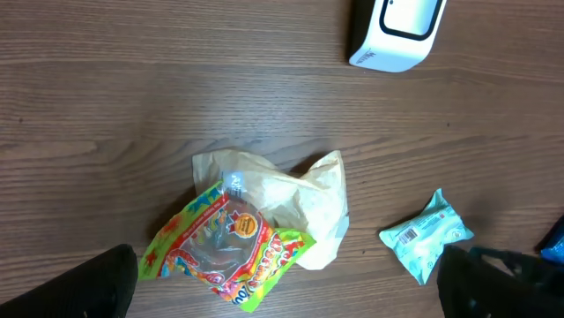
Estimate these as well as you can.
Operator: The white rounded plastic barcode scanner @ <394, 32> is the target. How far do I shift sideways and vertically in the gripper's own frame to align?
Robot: right: 129 millimeters and up: 60 millimeters
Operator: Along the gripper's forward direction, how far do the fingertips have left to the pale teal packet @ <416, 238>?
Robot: 242 millimeters
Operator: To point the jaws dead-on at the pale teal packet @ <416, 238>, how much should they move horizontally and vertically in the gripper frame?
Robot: right: 187 millimeters and down: 205 millimeters
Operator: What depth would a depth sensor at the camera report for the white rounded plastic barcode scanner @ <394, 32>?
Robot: 331 millimeters
